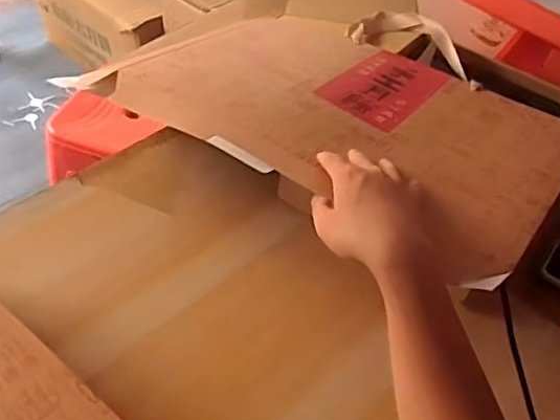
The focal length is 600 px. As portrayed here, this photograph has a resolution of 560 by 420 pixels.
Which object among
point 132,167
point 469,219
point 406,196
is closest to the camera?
point 406,196

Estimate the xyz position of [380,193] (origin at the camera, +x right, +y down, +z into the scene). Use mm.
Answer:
(85, -14, 511)

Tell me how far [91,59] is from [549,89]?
5.412 feet

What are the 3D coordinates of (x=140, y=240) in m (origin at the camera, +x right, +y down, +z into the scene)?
(-0.161, 0.036, 0.707)

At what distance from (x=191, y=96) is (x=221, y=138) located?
3.53 inches

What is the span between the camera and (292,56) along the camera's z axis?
811mm

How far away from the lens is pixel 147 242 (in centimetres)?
70.7

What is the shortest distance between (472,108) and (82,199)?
487mm

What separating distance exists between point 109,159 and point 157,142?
6.7 centimetres

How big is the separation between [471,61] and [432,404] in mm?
590

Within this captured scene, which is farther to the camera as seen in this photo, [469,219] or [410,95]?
[410,95]

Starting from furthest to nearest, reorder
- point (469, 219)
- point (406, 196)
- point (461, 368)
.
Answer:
1. point (469, 219)
2. point (406, 196)
3. point (461, 368)

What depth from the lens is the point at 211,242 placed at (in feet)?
2.332

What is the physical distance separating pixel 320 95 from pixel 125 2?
1383 millimetres

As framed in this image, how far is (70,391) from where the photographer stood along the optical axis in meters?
0.501

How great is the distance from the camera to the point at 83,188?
742 millimetres

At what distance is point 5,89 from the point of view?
7.262ft

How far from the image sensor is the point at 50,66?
2.316 metres

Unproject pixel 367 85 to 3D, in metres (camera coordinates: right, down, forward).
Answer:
(0.111, -0.156, 0.769)

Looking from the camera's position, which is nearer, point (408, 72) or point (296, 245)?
point (296, 245)

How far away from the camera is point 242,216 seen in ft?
2.392

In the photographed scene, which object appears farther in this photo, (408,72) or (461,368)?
(408,72)

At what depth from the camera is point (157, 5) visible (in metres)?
1.848
